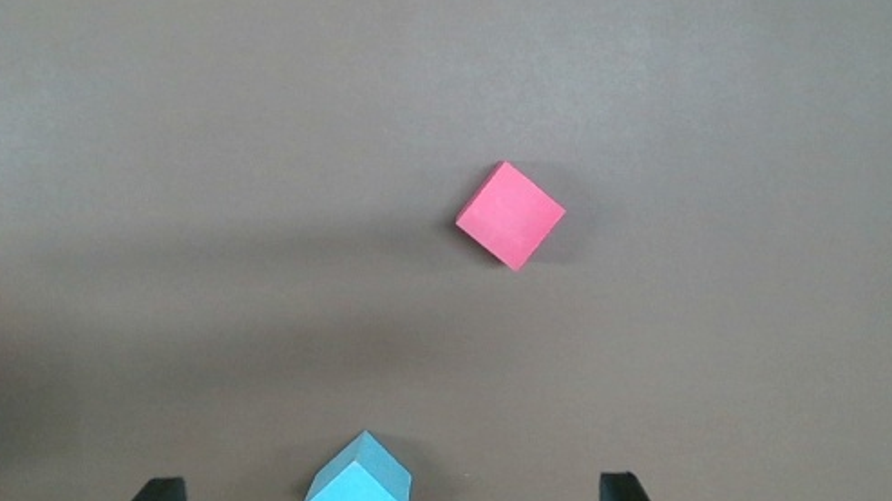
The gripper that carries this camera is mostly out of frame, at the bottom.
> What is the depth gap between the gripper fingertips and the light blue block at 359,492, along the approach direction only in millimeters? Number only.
367
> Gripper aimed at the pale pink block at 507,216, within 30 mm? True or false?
False.
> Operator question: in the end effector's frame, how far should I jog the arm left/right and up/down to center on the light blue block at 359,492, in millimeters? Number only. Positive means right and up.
-51, -192
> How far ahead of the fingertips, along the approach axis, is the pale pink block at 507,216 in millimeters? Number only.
361
